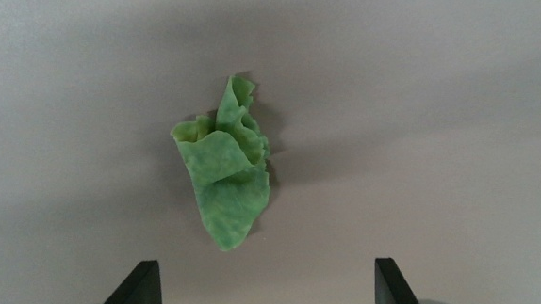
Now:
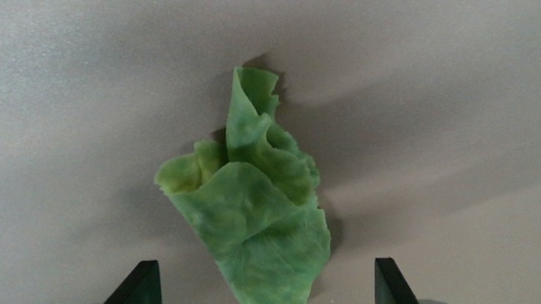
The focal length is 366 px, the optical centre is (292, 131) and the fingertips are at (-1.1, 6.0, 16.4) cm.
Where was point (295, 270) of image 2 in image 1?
[244, 209]
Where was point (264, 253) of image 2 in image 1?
[226, 193]
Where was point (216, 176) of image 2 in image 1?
[208, 137]
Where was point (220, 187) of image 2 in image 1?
[208, 144]
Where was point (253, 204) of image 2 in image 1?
[226, 158]
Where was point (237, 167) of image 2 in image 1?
[220, 134]
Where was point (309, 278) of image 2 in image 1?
[252, 217]
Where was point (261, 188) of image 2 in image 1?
[233, 149]
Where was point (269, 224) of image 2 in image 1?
[233, 173]
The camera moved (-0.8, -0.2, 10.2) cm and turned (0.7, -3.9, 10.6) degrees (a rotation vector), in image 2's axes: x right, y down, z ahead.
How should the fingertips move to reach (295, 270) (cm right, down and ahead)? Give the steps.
In image 1: (244, 209)
Lens distortion: small
With the camera's turn undone = (244, 209) rotated by (-0.7, 3.9, -10.6) degrees = (284, 218)
Parallax in y = 218 - 270 = -52 px
Pixels from centre = 218 - 131 = 87 px
Depth = (focal length * move down - pixels from centre * move ahead) / parallax = (366 * (-0.2) - 87 * 10.2) / (-52) = (-73.2 - 887.4) / (-52) = -960.6 / (-52) = 18.5 cm
Right of the camera = (x - centre x) * depth / focal length = (295 - 292) * 18.5 / 366 = 0.2 cm
Down from the camera = (y - centre y) * depth / focal length = (270 - 131) * 18.5 / 366 = 7.0 cm
From the fingertips = (right, down, depth) - fingertips = (0.2, 7.0, 18.5) - (-1.1, 6.0, 16.4) = (1.3, 1.0, 2.1) cm
Between the fingers? no
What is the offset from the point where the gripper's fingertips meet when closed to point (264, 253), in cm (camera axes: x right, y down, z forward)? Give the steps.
In image 1: (226, 193)
Lens distortion: small
With the camera's turn undone = (226, 193) rotated by (-0.7, 3.9, -10.6) degrees = (264, 206)
Parallax in y = 206 - 253 = -47 px
Pixels from centre = 206 - 131 = 75 px
Depth = (focal length * move down - pixels from centre * move ahead) / parallax = (366 * (-0.2) - 75 * 10.2) / (-47) = (-73.2 - 765) / (-47) = -838.2 / (-47) = 17.8 cm
Right of the camera = (x - centre x) * depth / focal length = (264 - 292) * 17.8 / 366 = -1.4 cm
Down from the camera = (y - centre y) * depth / focal length = (253 - 131) * 17.8 / 366 = 5.9 cm
From the fingertips = (right, down, depth) - fingertips = (-1.4, 5.9, 17.8) - (-1.1, 6.0, 16.4) = (-0.3, -0.1, 1.4) cm
Between the fingers? maybe
